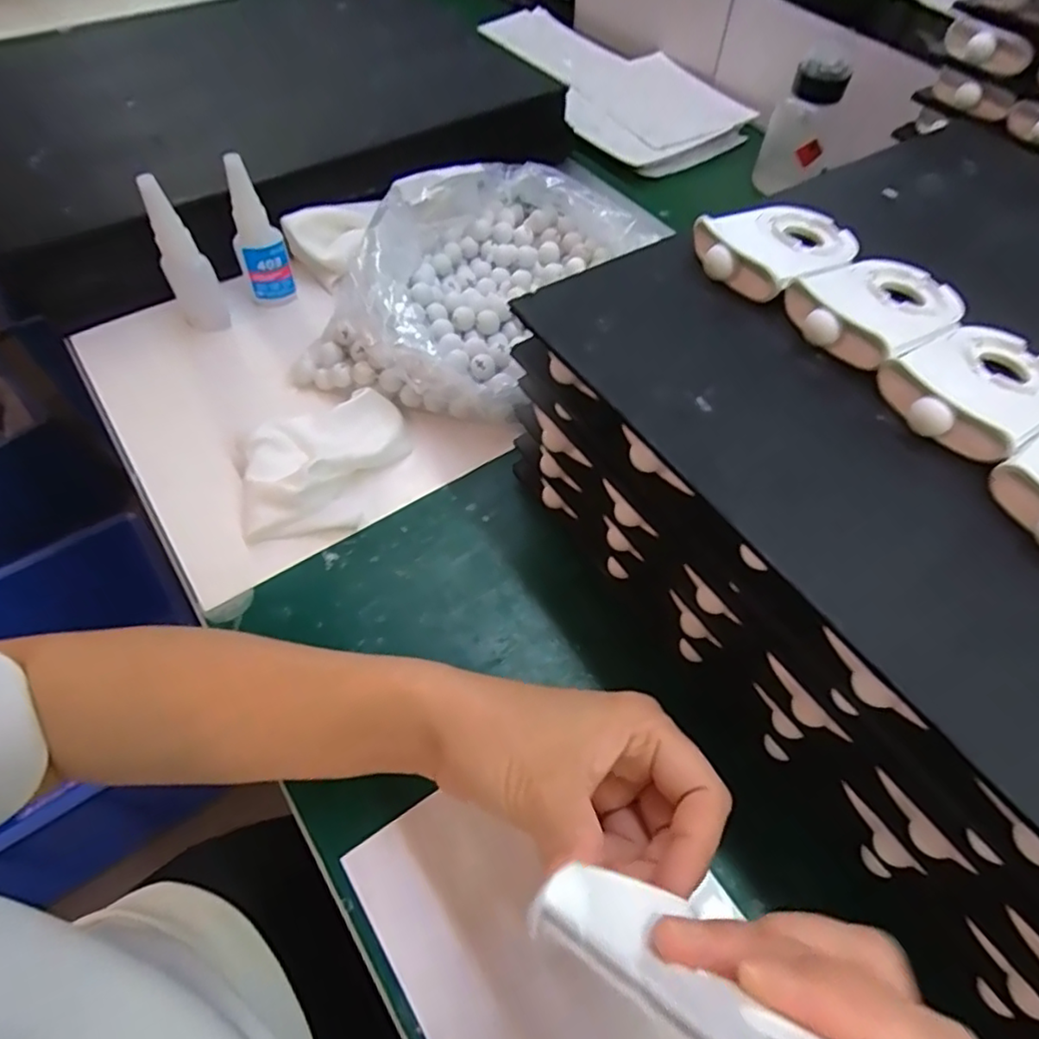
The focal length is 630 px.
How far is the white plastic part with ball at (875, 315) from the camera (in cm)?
29.0
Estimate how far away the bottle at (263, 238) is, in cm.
44.0
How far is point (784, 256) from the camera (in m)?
0.308
